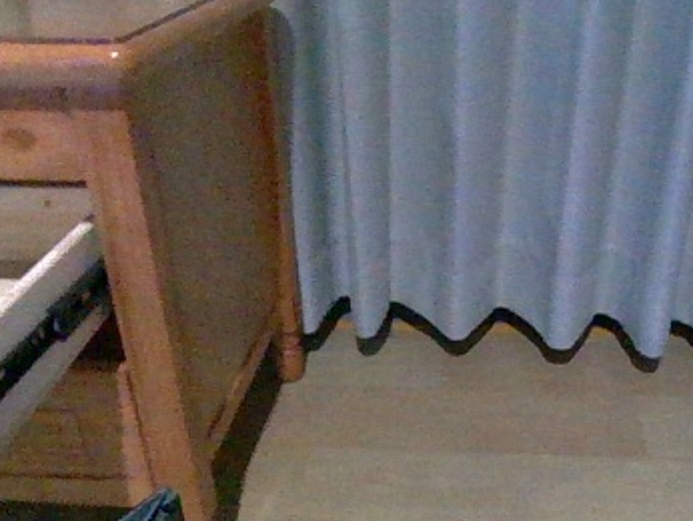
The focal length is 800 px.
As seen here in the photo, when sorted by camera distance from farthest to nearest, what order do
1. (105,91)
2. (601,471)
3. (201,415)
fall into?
1. (601,471)
2. (201,415)
3. (105,91)

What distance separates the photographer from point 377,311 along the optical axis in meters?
1.078

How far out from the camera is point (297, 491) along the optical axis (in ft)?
2.865

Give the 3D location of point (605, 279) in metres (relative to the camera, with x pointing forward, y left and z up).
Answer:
(1.028, -0.343, -0.024)

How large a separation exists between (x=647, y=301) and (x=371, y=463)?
16.30 inches

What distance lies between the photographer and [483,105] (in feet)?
3.056

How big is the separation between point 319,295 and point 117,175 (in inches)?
22.22

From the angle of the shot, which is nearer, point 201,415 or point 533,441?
point 201,415

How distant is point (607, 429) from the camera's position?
93.4cm

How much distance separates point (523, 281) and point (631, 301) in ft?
0.479

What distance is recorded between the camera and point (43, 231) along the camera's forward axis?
2.083 ft

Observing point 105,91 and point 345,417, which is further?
point 345,417

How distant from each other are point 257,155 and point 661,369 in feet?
1.993

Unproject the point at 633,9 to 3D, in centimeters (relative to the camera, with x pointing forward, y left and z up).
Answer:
(87.3, -31.6, 27.6)

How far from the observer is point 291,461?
923 millimetres

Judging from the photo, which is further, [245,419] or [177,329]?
[245,419]

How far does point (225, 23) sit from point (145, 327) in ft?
0.857

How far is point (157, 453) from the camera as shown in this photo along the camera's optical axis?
0.647 meters

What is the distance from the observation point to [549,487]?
2.784ft

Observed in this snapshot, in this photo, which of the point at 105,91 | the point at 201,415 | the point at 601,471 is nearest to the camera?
the point at 105,91

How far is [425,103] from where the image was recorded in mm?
956

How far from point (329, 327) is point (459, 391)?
25.9 cm

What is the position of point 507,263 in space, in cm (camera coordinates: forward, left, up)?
(103.9, -21.2, -0.4)
